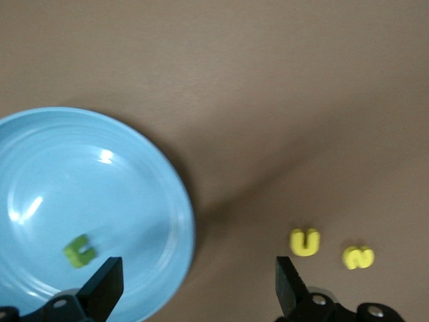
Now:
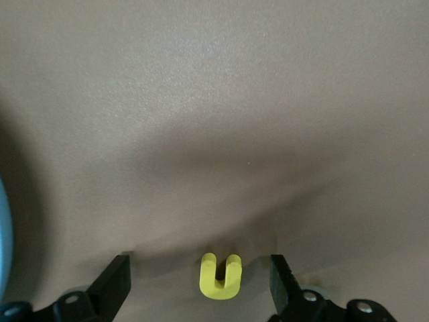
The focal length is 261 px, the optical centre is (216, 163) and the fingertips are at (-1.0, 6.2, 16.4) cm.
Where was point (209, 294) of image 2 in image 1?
[299, 253]
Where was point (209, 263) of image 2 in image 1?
[299, 234]
